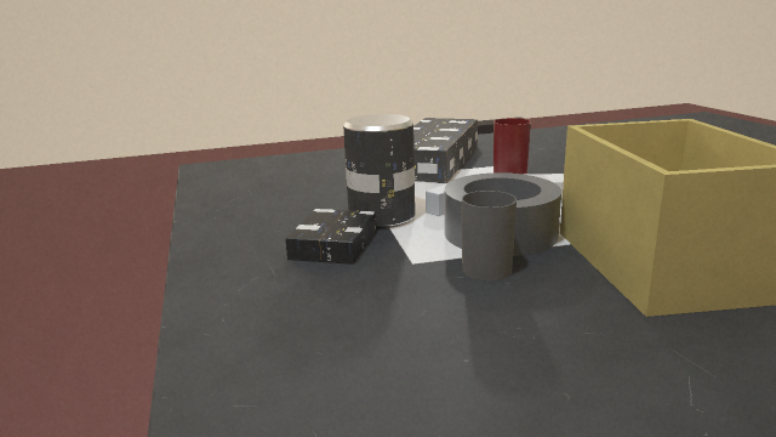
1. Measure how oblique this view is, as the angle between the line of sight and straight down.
70 degrees
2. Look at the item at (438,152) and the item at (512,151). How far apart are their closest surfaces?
5.7 centimeters
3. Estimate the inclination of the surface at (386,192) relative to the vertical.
0 degrees
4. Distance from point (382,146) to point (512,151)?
20.5 centimeters
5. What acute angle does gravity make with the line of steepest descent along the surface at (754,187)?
0 degrees
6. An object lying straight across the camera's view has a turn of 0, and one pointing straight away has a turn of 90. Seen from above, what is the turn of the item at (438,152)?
71 degrees
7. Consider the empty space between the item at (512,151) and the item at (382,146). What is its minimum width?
13.8 centimeters
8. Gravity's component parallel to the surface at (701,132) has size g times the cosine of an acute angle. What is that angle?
1 degree
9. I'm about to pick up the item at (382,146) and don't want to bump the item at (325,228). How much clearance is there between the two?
0.4 centimeters
